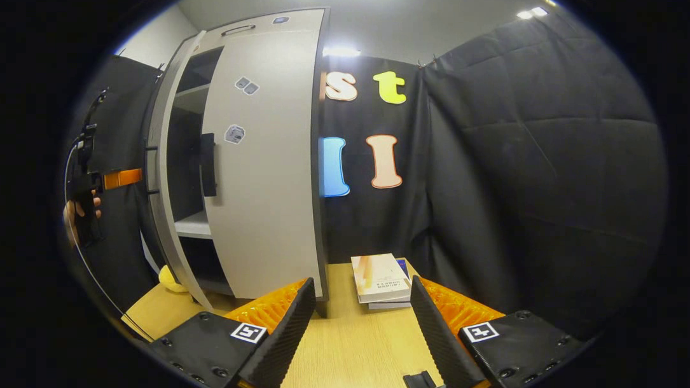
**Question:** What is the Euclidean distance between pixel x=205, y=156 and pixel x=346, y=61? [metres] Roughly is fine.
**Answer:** approx. 1.06 meters

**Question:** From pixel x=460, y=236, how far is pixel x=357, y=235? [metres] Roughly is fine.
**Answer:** approx. 0.51 meters

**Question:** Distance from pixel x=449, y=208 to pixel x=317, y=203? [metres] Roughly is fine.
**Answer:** approx. 0.73 meters

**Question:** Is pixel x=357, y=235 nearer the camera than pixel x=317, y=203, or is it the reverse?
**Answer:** pixel x=317, y=203

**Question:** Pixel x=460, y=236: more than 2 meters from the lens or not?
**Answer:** no

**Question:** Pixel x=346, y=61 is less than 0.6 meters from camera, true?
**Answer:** no

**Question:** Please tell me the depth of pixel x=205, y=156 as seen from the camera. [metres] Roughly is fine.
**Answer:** approx. 0.33 meters

